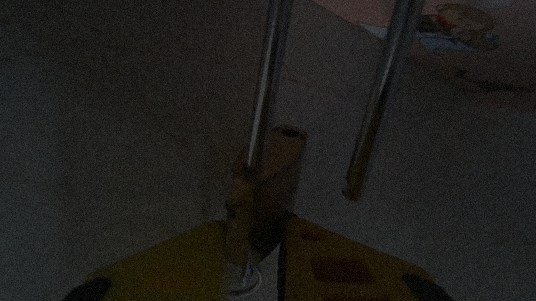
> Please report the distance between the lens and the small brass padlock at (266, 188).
8 cm
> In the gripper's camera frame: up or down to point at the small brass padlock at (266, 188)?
up
